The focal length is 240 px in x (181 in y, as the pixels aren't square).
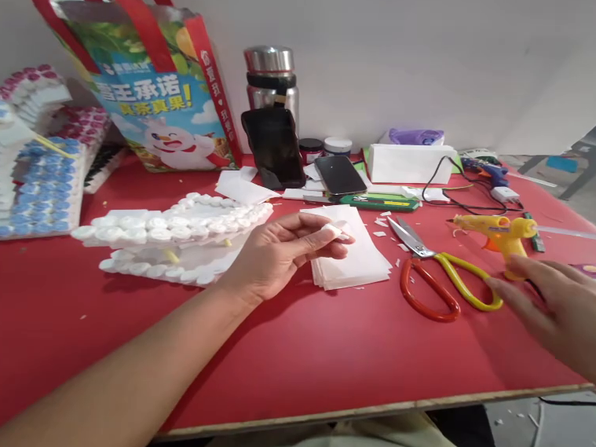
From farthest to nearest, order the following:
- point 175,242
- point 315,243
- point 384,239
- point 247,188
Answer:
point 247,188 → point 384,239 → point 175,242 → point 315,243

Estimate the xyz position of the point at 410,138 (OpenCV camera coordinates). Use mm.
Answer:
(231, -232, 480)

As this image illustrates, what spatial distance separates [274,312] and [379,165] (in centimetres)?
37.4

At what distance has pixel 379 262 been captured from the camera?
30.1 cm

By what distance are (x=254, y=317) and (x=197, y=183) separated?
1.163 ft

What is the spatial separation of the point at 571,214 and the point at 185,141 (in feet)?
2.283

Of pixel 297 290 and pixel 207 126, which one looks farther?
pixel 207 126

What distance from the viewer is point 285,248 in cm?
22.3

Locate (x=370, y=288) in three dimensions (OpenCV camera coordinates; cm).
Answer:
(9.0, 10.6, 28.8)

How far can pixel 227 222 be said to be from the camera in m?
0.325

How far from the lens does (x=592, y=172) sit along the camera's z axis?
4.487 feet

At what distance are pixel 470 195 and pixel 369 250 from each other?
285 mm

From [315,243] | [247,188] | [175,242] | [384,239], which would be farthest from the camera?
[247,188]

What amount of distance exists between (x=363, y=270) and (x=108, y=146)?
0.600m

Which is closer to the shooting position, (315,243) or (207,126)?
(315,243)

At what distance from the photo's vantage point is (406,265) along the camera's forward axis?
30.8 centimetres

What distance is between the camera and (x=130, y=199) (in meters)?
0.462

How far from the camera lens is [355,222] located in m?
0.362

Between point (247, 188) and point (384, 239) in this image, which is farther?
point (247, 188)

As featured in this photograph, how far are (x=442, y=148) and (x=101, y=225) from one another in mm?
538

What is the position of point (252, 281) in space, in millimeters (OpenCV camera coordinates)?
(-39, 68, 219)

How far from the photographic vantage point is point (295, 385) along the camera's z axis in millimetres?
209

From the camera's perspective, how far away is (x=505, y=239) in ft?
0.901
